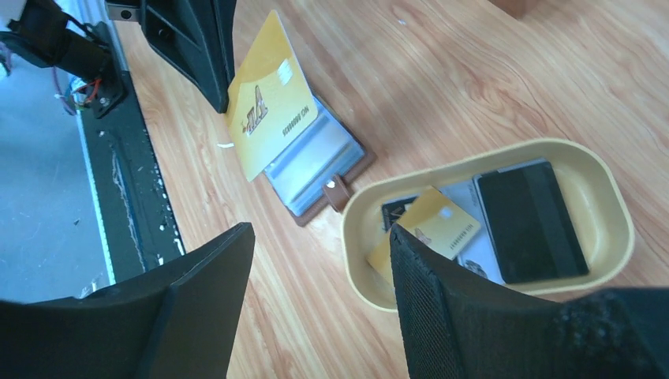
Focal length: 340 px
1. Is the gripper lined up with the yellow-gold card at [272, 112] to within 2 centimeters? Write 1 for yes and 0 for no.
0
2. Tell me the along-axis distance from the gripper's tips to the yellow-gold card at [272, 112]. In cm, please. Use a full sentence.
Moving straight along its axis, the tool tip reaches the level of the yellow-gold card at [272, 112] after 5.5 centimeters.
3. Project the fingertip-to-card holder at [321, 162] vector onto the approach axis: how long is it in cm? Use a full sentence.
Counting only the direction the gripper points, the card holder is ahead of the jaw tips by 15.2 centimeters.
